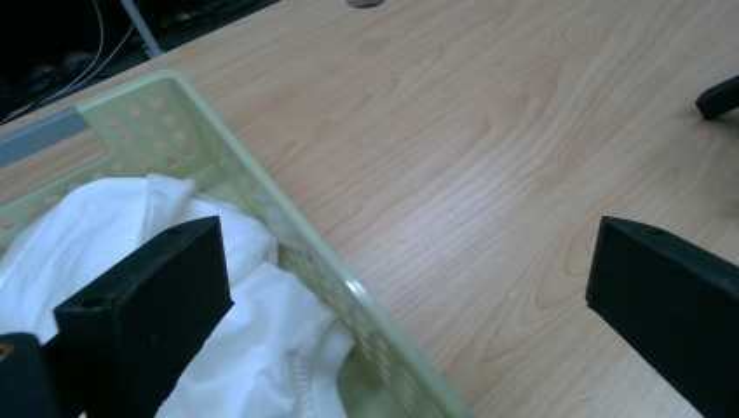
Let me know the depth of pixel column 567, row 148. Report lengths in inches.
11.4 inches

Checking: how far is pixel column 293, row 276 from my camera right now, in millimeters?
211 millimeters

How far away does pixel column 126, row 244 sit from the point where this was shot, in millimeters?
198 millimeters

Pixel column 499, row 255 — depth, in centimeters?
24.1 centimeters

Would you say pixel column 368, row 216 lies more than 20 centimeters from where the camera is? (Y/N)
Y

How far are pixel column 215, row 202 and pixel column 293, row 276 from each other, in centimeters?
9.3 centimeters

